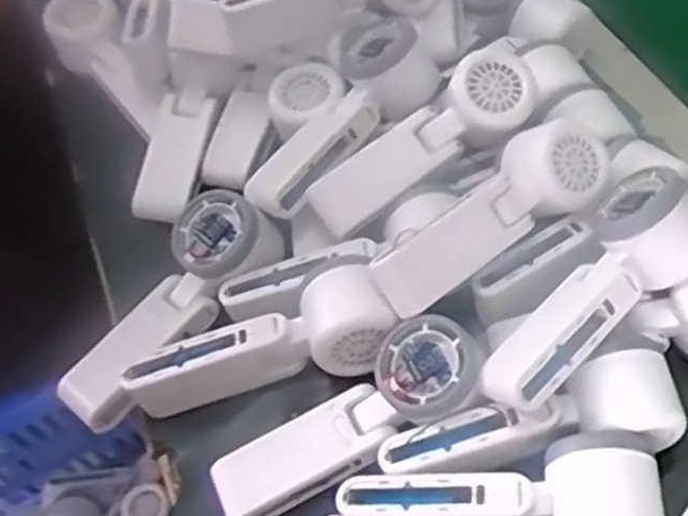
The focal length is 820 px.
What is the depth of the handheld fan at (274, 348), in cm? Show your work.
Edges: (146, 412), (381, 295)
True size: about 15.8 cm
Size in the image = sqrt((381 - 146)^2 + (412 - 295)^2) = 263 px
Depth = focal length * true size / size in the image = 820 * 15.8 / 263 = 49.3 cm
